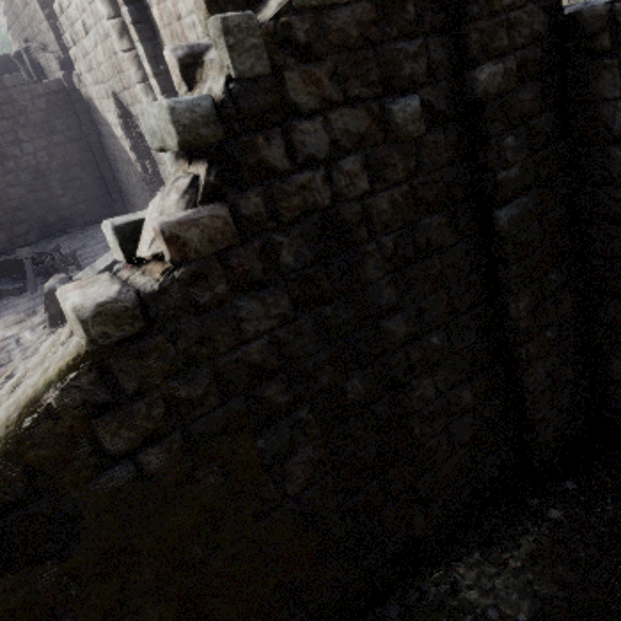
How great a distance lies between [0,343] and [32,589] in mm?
8992

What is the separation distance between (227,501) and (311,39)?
404 centimetres

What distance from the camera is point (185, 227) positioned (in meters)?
4.59

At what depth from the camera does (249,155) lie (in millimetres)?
4709

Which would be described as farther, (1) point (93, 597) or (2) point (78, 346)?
(1) point (93, 597)

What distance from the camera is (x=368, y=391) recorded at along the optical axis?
586cm

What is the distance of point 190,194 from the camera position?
15.3 feet

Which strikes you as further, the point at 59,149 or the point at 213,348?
the point at 59,149

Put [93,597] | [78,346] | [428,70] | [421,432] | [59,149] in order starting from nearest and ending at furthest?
[78,346]
[93,597]
[428,70]
[421,432]
[59,149]

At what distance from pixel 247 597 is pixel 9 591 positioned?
1.94 m

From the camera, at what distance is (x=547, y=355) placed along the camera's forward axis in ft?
22.1

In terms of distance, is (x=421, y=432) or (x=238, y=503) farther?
(x=421, y=432)

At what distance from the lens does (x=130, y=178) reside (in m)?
20.6

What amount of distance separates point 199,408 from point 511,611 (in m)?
4.00

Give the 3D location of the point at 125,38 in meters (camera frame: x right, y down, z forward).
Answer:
(-3.84, -5.89, 13.01)

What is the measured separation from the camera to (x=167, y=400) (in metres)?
4.86

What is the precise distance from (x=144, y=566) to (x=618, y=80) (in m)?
6.36

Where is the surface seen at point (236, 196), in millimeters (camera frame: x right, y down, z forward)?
(-550, -932, 4748)

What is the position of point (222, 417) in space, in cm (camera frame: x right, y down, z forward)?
(-70, 91, 512)

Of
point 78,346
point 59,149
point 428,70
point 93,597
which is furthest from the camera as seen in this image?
point 59,149

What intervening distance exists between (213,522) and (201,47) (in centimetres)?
404

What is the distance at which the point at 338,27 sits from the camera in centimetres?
478

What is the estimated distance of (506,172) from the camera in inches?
223
